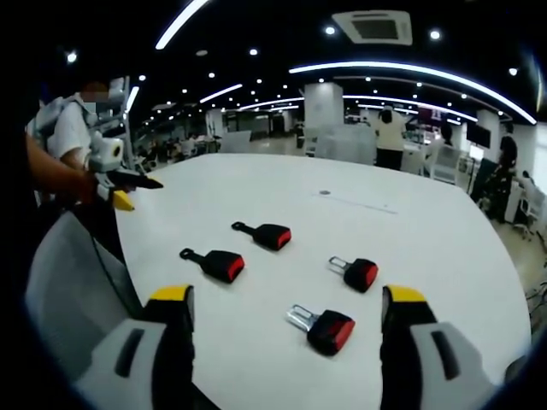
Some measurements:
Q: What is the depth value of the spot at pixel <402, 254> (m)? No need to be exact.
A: 0.3 m
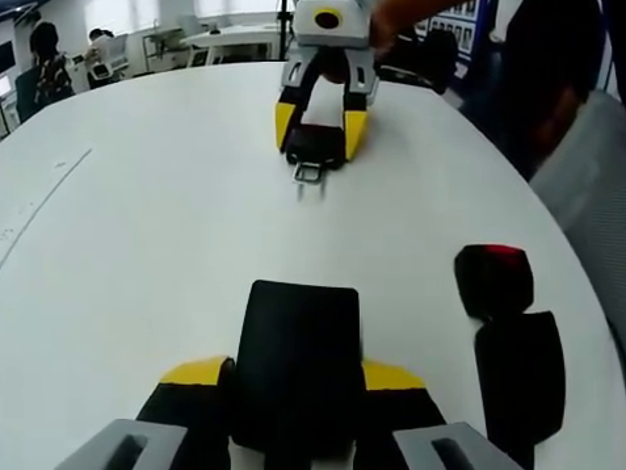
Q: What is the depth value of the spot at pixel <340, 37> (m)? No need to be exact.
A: 0.2 m
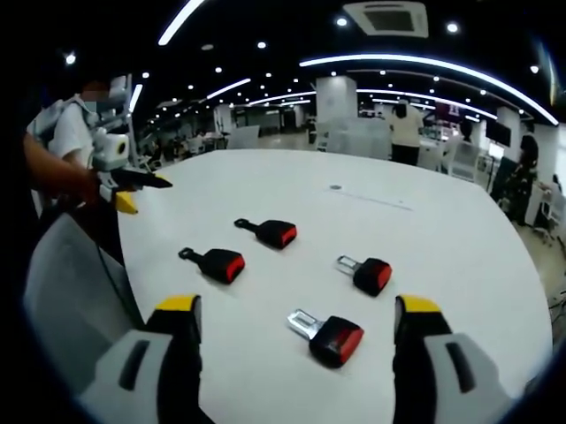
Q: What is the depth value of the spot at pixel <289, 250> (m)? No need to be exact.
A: 0.3 m
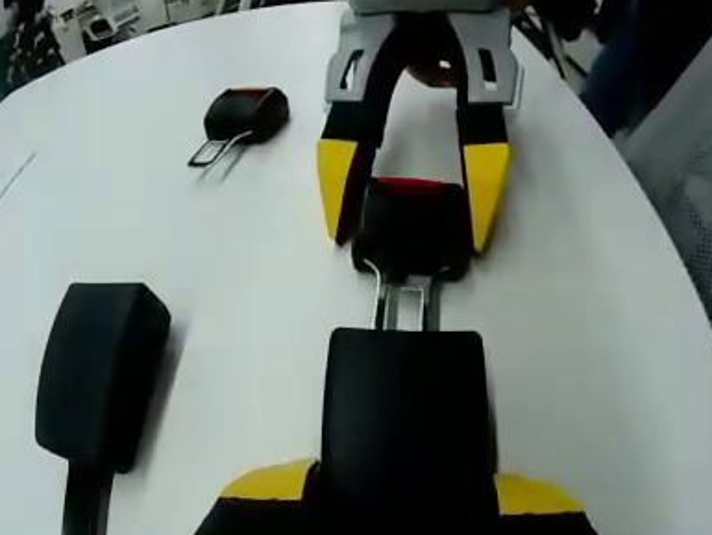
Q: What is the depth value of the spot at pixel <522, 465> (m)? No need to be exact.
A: 0.1 m
